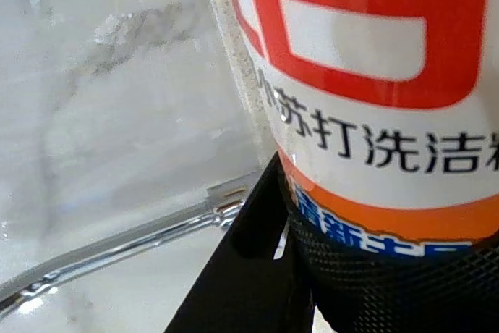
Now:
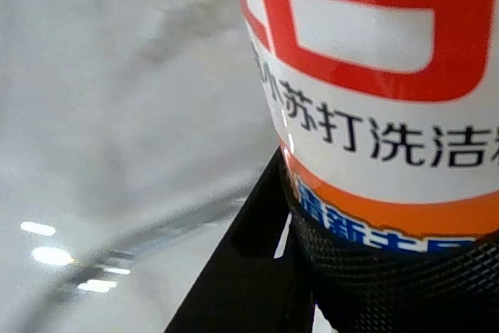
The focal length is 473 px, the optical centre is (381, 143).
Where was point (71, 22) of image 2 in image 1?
[12, 22]
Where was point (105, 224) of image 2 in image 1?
[37, 240]
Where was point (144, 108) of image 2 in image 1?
[89, 118]
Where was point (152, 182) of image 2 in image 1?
[92, 197]
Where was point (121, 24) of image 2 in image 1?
[69, 28]
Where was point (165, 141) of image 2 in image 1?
[110, 154]
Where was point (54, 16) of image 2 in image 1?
out of view
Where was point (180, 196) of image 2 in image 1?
[123, 213]
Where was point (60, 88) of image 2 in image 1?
out of view
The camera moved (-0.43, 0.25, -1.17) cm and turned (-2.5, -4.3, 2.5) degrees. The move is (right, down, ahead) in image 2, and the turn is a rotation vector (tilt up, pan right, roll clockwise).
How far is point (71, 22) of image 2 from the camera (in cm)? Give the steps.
Same point in image 1: (12, 22)
Lens distortion: too large to triangulate
Depth ≈ 40.6 cm
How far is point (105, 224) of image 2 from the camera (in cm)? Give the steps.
Same point in image 1: (37, 240)
Lens distortion: too large to triangulate
Depth ≈ 46.2 cm
